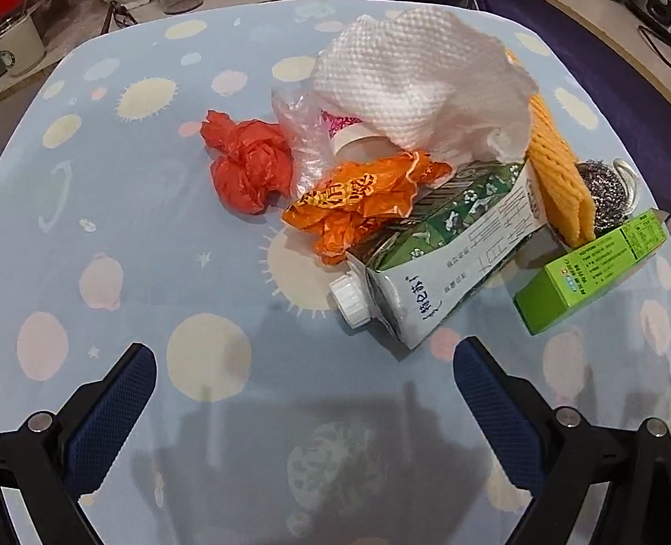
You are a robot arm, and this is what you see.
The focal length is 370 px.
Input: Which one is deeper in the image, pixel 115,8 or pixel 361,245?
Output: pixel 115,8
Input: Could you estimate how far pixel 509,316 is from the camera? (Unit: centimetres) Number only.
Output: 20.7
Input: I'm checking: pixel 384,81 further than 23 centimetres from the camera? Write 1 for yes and 0 for no.
Output: 0
Input: How much distance separates the camera from pixel 394,209? (Unit: centimetres) Number only.
Output: 17.0
Input: Find the distance between pixel 155,514 and the camera. (Unit: centimetres) Number only.
Output: 14.6
Input: Depth reading at pixel 425,518? (Unit: centimetres) Number only.
Output: 15.6
